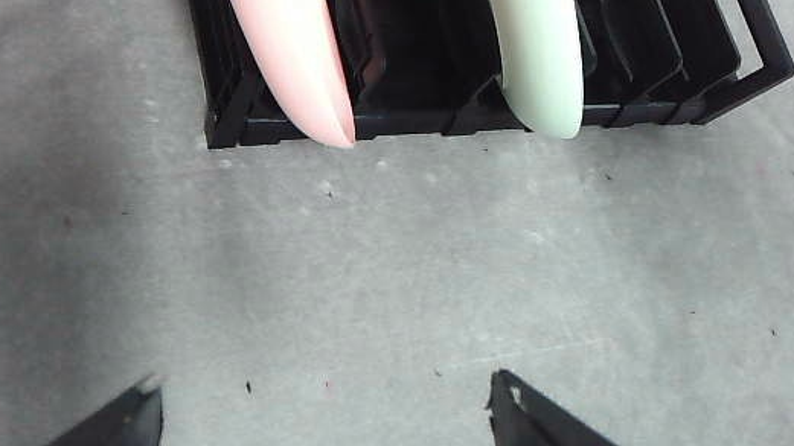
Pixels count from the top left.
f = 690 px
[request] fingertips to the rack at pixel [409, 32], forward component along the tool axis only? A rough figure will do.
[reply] About 37 centimeters
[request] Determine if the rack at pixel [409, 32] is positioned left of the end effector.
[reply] No
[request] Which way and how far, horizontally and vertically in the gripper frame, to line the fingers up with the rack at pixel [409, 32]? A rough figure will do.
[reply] Right: 5 centimeters, up: 3 centimeters
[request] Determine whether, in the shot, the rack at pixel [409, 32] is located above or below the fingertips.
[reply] Above
